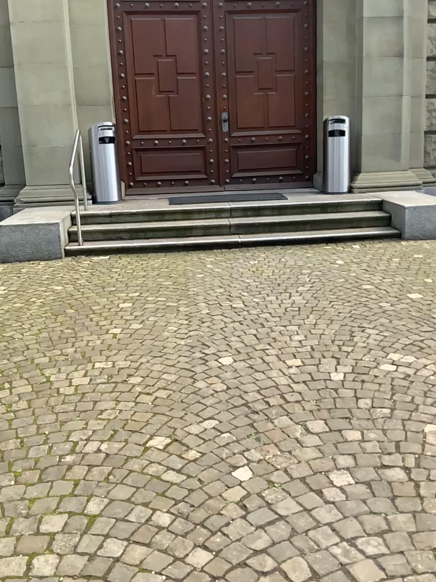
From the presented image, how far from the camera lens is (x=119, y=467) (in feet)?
9.21

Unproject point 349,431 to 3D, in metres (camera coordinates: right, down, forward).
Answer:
(0.62, 0.66, 3.03)

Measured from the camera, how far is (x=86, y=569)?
220 centimetres

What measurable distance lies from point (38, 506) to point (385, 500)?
1348 mm

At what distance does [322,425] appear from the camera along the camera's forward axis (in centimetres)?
309

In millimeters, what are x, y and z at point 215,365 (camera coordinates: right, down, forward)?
(-17, 450, 3873)

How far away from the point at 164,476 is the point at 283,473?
1.64 feet

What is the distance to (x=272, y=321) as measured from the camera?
4672 millimetres

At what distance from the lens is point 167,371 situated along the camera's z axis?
150 inches

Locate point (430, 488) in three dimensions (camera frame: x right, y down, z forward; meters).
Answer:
(0.85, 0.79, 2.56)

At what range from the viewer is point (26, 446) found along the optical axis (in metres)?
3.02

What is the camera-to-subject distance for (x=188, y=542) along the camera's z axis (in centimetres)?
232

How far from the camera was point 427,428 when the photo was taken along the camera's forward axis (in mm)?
3023

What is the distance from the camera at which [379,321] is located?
15.0 ft

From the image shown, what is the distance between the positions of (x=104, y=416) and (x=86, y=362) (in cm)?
78

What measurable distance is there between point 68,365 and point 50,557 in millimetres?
1779
